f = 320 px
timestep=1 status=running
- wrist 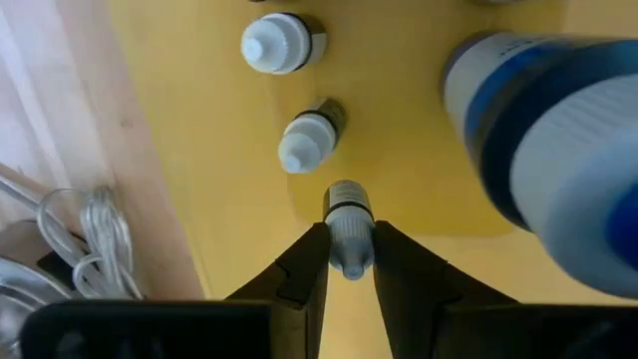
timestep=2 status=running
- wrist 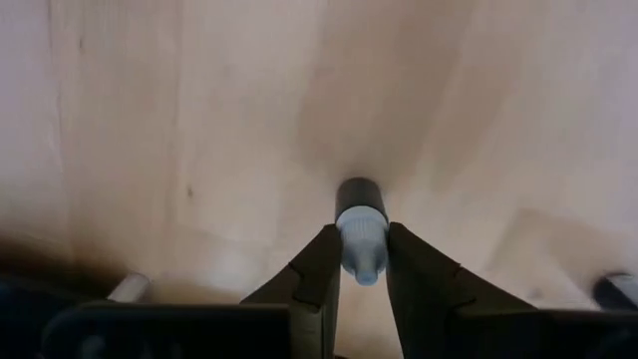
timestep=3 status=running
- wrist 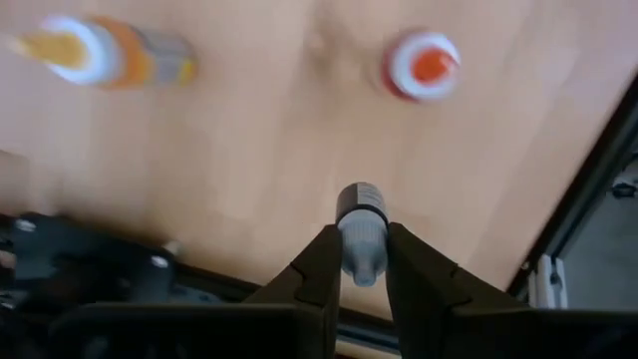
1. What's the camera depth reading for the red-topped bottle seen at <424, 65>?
The distance from the camera to the red-topped bottle seen at <424, 65> comes out to 13.8 cm.
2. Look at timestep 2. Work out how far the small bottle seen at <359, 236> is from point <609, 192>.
Straight-line distance, the small bottle seen at <359, 236> to point <609, 192>: 10.5 cm.
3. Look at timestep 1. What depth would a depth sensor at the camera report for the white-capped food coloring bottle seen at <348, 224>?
The photo places the white-capped food coloring bottle seen at <348, 224> at a depth of 10.0 cm.
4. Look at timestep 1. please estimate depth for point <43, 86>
The camera sees point <43, 86> at a depth of 16.9 cm.
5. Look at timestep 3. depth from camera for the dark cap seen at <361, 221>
The distance from the camera to the dark cap seen at <361, 221> comes out to 10.0 cm.
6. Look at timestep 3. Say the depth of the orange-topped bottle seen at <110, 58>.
The range from the camera to the orange-topped bottle seen at <110, 58> is 14.5 cm.
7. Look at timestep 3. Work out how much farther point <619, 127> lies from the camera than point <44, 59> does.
The distance from the camera to point <619, 127> minus the distance to point <44, 59> comes out to 10.7 cm.
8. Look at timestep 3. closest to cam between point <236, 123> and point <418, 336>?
From the camera's viewpoint, the closer of point <236, 123> and point <418, 336> is point <418, 336>.
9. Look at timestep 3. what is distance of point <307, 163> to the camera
From the look of it, point <307, 163> is 25.5 cm from the camera.
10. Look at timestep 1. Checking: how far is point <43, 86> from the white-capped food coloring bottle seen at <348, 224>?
The distance separating point <43, 86> and the white-capped food coloring bottle seen at <348, 224> is roughly 18.2 cm.
